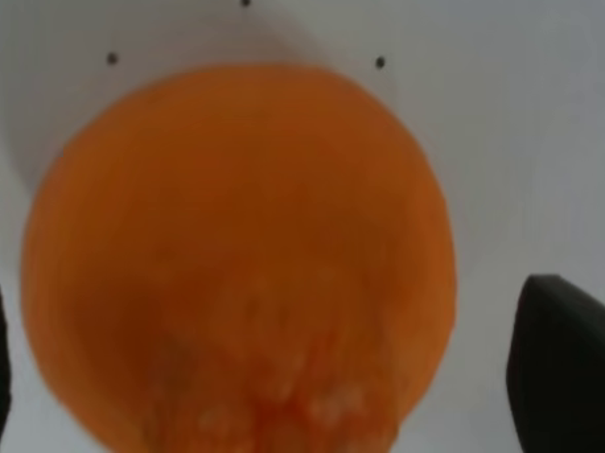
measured depth of the bright round orange fruit at [239, 268] (centimetres):
13
